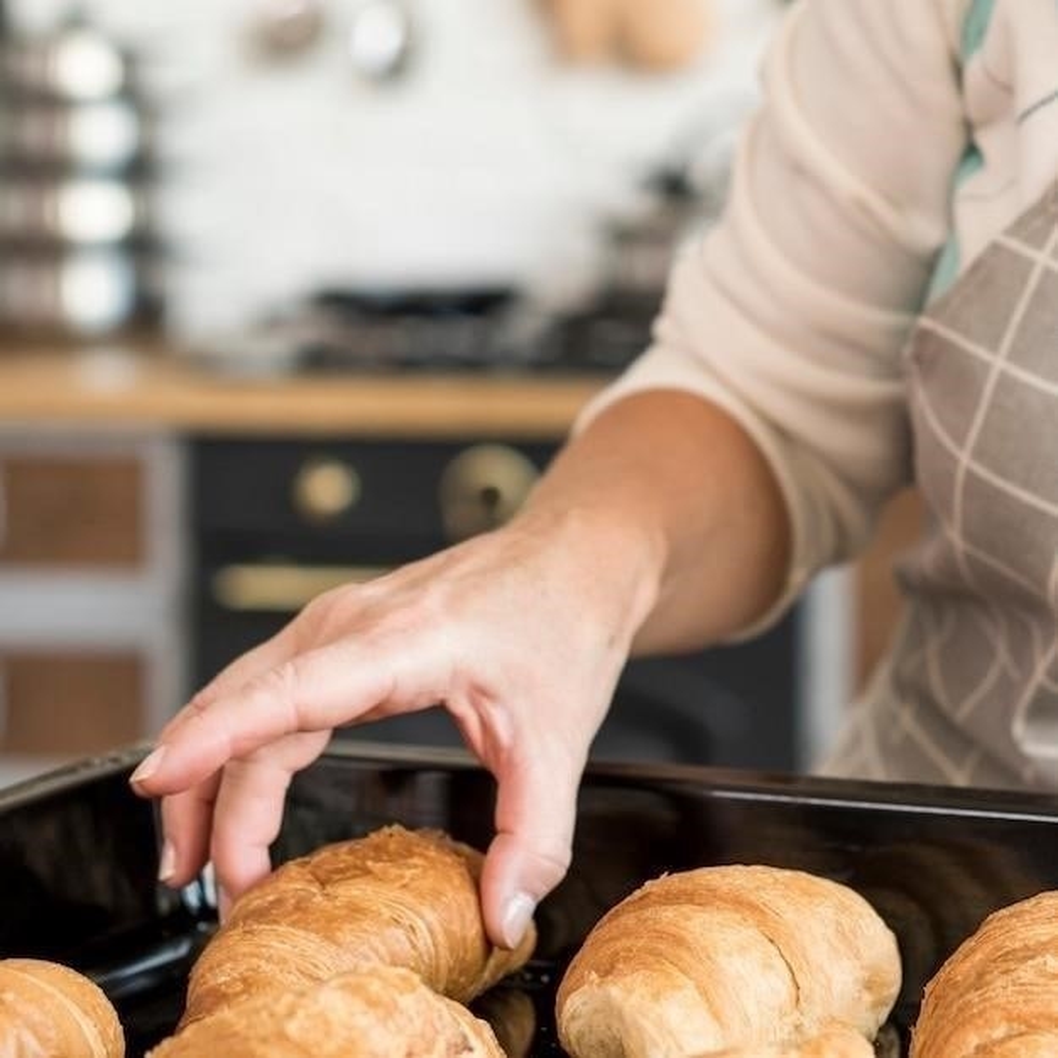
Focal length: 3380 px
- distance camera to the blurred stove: 3.29 m.
